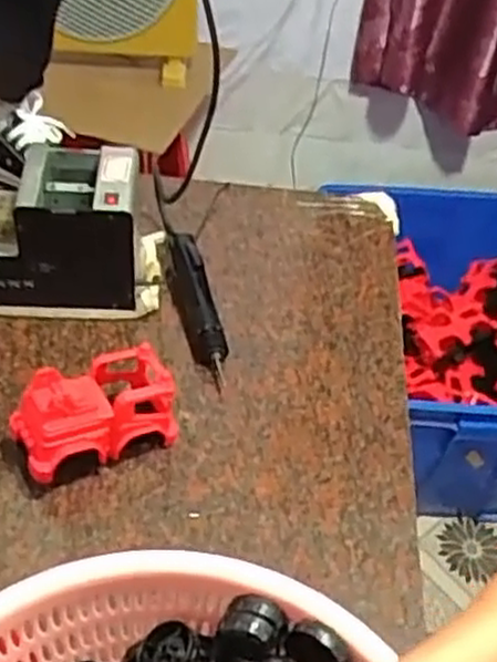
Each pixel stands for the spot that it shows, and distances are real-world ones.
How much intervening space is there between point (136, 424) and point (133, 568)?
0.22 meters

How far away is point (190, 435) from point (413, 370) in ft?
2.75

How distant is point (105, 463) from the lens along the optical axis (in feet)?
2.56

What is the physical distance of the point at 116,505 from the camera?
0.76 metres

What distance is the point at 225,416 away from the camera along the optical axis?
0.84m

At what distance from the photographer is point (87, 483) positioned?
0.77 meters

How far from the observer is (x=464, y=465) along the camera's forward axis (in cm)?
139.6

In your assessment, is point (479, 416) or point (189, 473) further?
point (479, 416)

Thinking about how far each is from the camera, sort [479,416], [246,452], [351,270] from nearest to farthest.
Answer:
[246,452], [351,270], [479,416]

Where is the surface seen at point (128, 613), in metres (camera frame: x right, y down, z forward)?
(-0.089, 0.211, 0.586)

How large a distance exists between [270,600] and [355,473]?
0.27 m

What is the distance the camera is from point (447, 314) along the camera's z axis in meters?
1.59

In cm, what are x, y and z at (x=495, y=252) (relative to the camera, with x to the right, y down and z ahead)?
(49.9, -15.6, 167.1)

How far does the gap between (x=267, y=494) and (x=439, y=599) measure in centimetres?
76.0

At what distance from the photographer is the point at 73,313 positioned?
0.93 meters

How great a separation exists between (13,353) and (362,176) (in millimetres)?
1183

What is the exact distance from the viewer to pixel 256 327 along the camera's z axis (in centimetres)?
93.8

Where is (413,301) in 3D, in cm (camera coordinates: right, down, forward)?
(32.2, -5.6, 159.9)

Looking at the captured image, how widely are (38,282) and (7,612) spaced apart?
44.8 centimetres

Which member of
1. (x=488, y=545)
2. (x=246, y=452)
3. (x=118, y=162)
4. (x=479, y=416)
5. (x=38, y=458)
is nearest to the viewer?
(x=38, y=458)

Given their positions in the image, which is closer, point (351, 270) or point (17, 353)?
point (17, 353)

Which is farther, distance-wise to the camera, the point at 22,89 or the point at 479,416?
the point at 479,416

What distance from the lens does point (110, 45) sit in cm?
153.2
